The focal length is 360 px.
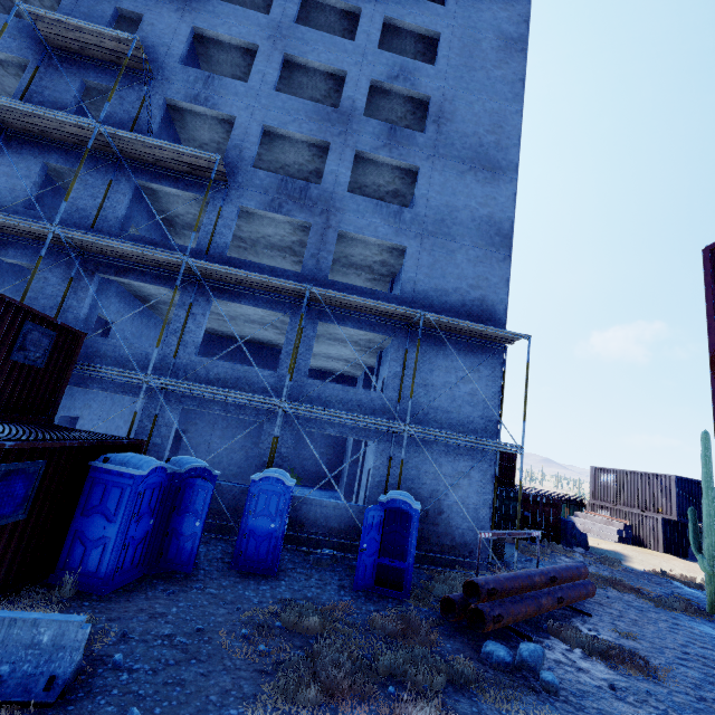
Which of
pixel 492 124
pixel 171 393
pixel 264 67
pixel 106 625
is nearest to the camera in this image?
pixel 106 625

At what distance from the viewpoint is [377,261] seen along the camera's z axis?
17391mm

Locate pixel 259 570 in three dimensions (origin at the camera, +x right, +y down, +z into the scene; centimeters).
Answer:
(-244, 532, 894)

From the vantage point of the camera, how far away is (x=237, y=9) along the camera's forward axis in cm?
1609

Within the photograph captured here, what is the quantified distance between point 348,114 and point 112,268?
1166 cm

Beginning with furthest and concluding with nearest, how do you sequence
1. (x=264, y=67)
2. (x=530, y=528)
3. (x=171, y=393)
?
(x=530, y=528) > (x=264, y=67) > (x=171, y=393)

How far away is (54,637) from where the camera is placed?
4.36 metres

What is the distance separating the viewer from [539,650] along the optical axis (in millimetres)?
6848

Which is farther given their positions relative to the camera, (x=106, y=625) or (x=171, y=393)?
(x=171, y=393)

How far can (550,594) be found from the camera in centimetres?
948

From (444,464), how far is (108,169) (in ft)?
55.0

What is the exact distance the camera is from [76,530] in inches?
274

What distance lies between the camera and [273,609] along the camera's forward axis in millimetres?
7250

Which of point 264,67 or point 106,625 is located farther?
point 264,67

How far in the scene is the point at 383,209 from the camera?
15.0 metres

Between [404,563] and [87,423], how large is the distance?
44.7 ft

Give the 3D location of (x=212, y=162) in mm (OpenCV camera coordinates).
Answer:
(-5226, -7042, 12914)

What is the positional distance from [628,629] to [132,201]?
22.0 metres

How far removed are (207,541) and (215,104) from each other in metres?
16.6

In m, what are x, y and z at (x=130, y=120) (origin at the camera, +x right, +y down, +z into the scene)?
(-8.99, -9.39, 14.14)

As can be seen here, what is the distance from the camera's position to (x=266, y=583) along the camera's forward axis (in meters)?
8.41

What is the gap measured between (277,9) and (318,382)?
686 inches
